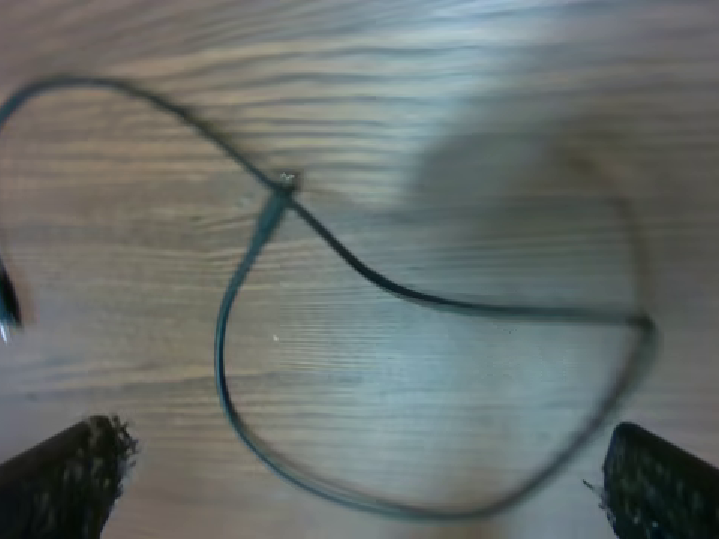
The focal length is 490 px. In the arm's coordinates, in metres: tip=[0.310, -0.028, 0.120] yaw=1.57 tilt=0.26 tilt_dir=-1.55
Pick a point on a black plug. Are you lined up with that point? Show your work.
Black plug: pixel (2, 289)
Going straight down, the gripper lands at: (450, 228)
Offset right in the image ≈ -0.274 m
Offset up in the image ≈ -0.069 m
Image right, in the arm's axes = (cos(yaw), sin(yaw)) = (cos(1.57), sin(1.57)) = (0.001, 1.000)
Image up, in the arm's axes = (-sin(yaw), cos(yaw)) = (-1.000, 0.001)
Move = offset right × image right + offset up × image up = -0.274 × (0.001, 1.000) + (-0.069) × (-1.000, 0.001) = (0.069, -0.274) m
Target = tip + move = (0.310, -0.028) + (0.069, -0.274) = (0.379, -0.302) m
Distance to move = √(0.069² + (-0.274)²) = 0.283 m
Lined up (within 0.02 m)? 0.283 ≥ 0.02, so no
